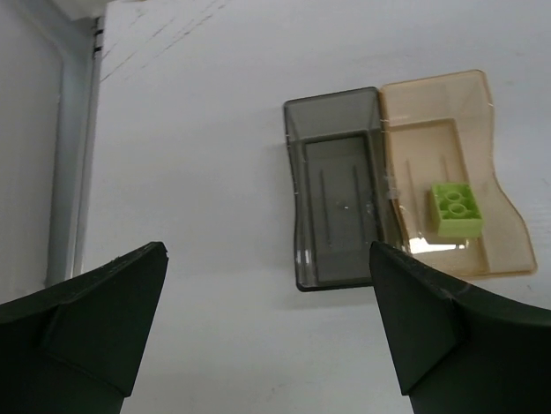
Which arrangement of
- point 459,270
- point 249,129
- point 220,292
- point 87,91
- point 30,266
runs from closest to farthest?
point 459,270 → point 220,292 → point 249,129 → point 30,266 → point 87,91

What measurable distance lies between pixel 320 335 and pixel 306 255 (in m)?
0.071

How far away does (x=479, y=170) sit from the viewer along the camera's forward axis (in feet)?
1.016

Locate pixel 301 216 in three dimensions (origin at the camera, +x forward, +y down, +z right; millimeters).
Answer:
(328, 9, 24)

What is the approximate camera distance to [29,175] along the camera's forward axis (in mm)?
425

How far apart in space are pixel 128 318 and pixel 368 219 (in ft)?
0.803

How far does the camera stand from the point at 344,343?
0.958ft

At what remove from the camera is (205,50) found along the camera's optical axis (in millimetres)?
416

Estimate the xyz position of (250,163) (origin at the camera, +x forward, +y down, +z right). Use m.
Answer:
(0.360, -0.045, -0.026)

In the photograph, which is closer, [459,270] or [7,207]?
[459,270]

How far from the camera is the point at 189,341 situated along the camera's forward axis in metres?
0.320

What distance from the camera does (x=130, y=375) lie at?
4.56 inches

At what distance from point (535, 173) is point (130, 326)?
1.116 feet

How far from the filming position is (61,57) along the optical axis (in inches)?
19.99

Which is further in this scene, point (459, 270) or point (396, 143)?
point (396, 143)

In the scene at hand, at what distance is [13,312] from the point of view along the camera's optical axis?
0.076 meters

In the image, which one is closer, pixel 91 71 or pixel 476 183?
pixel 476 183

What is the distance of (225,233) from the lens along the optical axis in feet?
1.126

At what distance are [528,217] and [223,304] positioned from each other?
0.280 meters

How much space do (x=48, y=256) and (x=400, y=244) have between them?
1.377 feet

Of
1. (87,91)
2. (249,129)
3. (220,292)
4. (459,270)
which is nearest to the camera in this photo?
(459,270)

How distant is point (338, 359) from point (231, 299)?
4.32 inches

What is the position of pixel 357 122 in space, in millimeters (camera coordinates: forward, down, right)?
(317, -78, 75)
